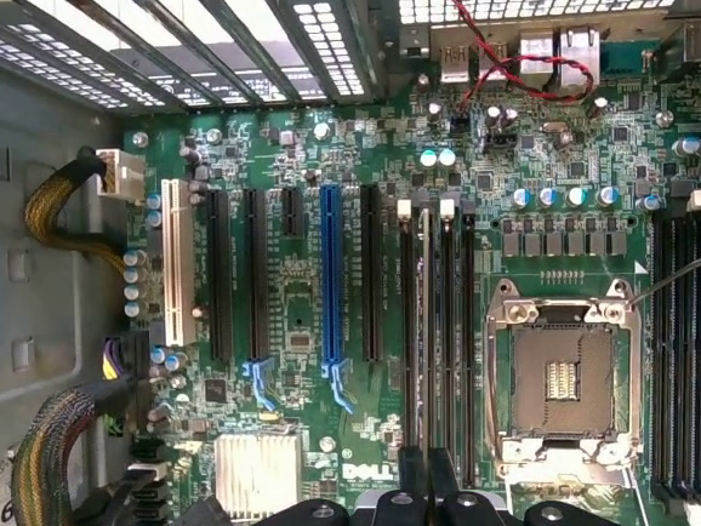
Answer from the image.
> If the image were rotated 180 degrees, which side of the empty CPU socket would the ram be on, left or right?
right
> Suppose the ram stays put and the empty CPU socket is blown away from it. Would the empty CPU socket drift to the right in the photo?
yes
